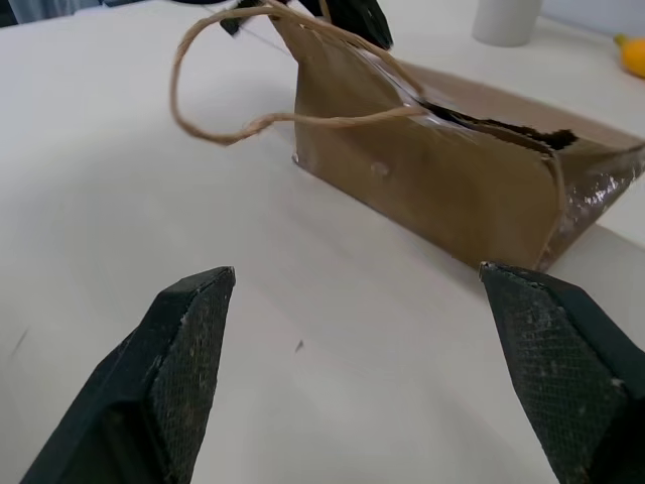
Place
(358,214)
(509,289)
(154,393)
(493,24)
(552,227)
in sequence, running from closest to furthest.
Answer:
1. (154,393)
2. (509,289)
3. (552,227)
4. (358,214)
5. (493,24)

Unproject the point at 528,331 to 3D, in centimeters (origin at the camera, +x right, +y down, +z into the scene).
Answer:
(4.3, 1.8, 8.0)

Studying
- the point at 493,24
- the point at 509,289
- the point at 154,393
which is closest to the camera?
the point at 154,393

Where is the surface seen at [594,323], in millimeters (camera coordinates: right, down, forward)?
(47, 14, 67)

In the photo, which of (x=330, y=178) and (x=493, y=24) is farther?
(x=493, y=24)

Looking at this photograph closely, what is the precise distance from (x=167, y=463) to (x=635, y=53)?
611mm

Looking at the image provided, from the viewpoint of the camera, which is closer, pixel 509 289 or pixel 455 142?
pixel 509 289

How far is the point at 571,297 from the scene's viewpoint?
0.238ft

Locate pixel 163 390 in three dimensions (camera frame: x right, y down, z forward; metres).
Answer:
(-0.023, 0.023, 0.061)

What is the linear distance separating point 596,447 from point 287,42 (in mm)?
255

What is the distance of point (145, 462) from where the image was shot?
6.1 centimetres

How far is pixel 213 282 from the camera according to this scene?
0.285 ft

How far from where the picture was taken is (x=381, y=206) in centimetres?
28.3

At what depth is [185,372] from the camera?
0.070m

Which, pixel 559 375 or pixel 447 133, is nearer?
pixel 559 375

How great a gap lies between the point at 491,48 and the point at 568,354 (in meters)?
0.562

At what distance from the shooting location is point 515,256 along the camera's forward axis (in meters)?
0.210

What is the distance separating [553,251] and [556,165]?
0.194ft

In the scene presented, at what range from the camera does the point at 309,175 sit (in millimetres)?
321

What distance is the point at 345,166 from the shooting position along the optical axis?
28.7 cm

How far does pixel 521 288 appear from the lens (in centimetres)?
8.3

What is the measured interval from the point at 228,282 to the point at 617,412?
80 mm

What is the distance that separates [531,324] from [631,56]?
21.71 inches
